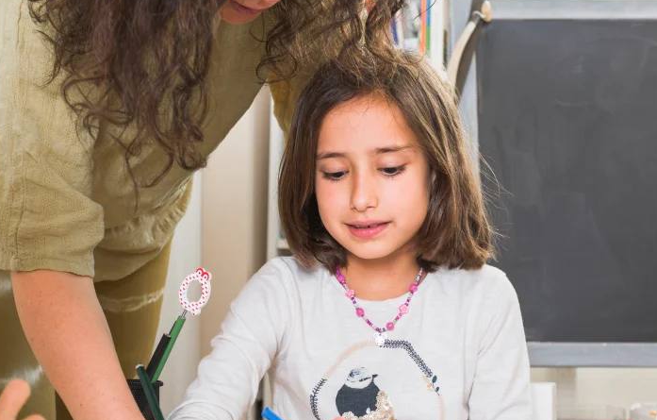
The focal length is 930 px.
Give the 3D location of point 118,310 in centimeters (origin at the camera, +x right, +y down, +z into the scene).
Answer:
(-29, 14, 125)

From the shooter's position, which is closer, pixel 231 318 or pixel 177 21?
pixel 177 21

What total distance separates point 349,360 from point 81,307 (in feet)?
1.32

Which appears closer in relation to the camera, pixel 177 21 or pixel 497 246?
pixel 177 21

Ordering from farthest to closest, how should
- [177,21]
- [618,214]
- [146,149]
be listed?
[618,214]
[146,149]
[177,21]

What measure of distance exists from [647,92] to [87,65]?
1241 millimetres

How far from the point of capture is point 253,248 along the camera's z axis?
2.22 m

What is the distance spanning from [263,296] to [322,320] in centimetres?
8

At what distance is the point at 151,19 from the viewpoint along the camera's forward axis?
0.80 m

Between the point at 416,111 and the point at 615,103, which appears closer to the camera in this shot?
the point at 416,111

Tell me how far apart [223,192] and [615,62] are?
0.90 meters

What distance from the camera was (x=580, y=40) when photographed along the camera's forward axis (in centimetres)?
182

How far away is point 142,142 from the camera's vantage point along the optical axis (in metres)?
0.94

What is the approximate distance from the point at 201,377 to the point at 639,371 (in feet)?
4.15

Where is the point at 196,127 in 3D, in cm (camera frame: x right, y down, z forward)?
(-13, -8, 89)

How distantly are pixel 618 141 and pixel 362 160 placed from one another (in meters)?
0.84

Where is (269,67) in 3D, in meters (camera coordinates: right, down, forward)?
(-0.07, -0.17, 1.09)

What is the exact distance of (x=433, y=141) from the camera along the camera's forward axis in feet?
3.61

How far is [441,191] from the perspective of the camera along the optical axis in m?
1.11

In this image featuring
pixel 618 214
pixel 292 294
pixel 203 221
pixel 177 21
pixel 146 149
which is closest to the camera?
pixel 177 21

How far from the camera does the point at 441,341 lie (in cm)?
110

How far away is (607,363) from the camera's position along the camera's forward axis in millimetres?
1648

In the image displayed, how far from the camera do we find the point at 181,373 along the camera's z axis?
2.10m
